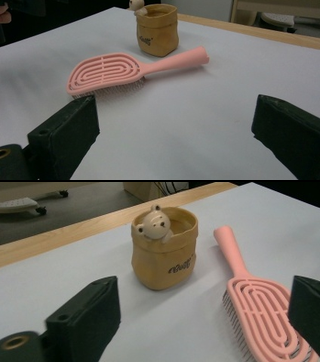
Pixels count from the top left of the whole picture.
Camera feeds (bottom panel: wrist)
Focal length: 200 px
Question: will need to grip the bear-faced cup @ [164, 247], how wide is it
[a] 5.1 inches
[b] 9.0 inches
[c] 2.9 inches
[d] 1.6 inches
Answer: [c] 2.9 inches

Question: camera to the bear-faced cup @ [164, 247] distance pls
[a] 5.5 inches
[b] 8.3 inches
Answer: [b] 8.3 inches

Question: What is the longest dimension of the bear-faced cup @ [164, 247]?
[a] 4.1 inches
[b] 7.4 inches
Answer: [a] 4.1 inches

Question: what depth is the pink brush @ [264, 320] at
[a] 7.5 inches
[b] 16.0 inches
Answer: [a] 7.5 inches

